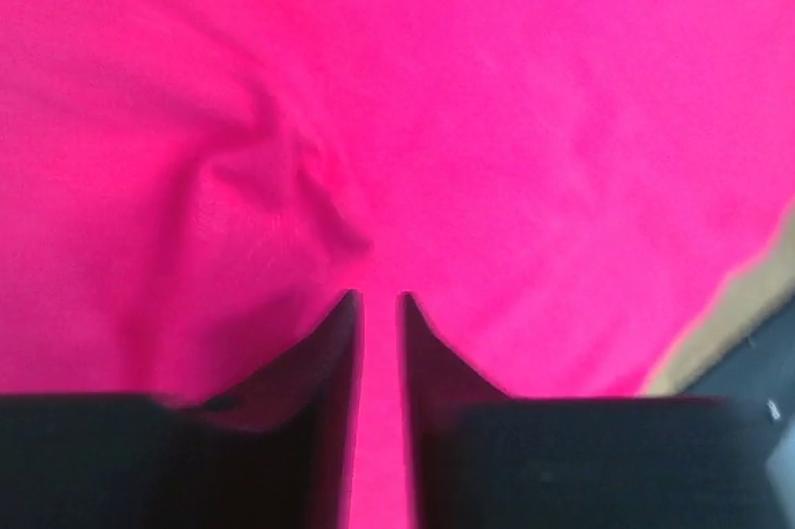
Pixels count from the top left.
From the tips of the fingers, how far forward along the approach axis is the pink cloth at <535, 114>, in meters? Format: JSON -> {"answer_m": 0.084}
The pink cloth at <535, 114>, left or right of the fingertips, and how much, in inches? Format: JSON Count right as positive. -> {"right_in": 2.3}
